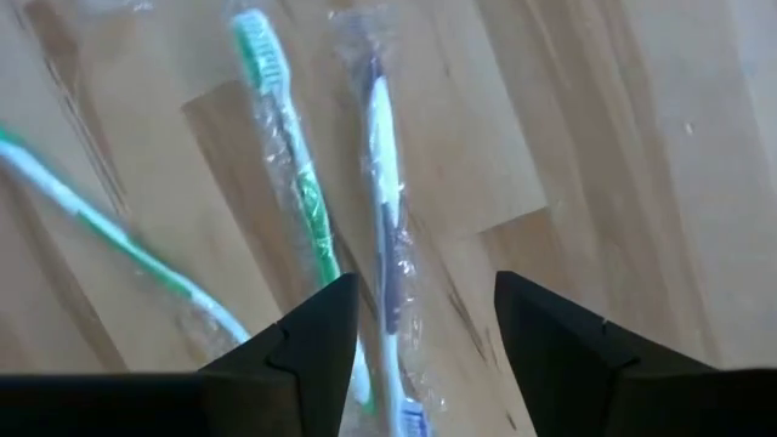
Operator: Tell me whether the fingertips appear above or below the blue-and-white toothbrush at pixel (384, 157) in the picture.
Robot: below
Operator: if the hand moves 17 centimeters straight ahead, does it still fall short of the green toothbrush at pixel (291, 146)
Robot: no
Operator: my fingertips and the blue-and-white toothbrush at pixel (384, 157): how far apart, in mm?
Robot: approximately 70 millimeters
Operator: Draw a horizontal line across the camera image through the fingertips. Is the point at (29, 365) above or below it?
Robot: below
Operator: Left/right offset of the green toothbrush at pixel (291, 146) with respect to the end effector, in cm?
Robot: left 5.5 centimeters
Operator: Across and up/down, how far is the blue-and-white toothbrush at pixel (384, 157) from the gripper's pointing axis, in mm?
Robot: left 16 millimeters and up 22 millimeters
